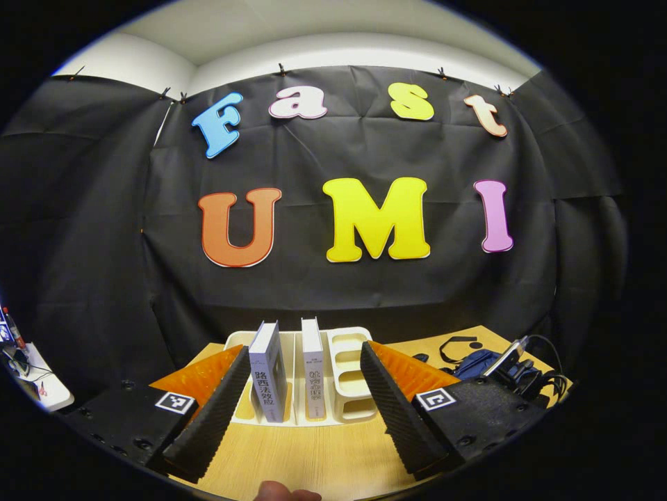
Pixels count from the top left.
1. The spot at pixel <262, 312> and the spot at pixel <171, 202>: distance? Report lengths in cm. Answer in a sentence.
The 3D distance between the spot at pixel <262, 312> and the spot at pixel <171, 202> comes to 53.6cm.
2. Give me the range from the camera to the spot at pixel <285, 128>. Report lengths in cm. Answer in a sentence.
Seen from the camera, the spot at pixel <285, 128> lies at a depth of 63.0cm.
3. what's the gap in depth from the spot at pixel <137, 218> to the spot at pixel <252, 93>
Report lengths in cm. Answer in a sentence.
From the viewpoint, the spot at pixel <252, 93> is farther than the spot at pixel <137, 218> by approximately 8.4cm.
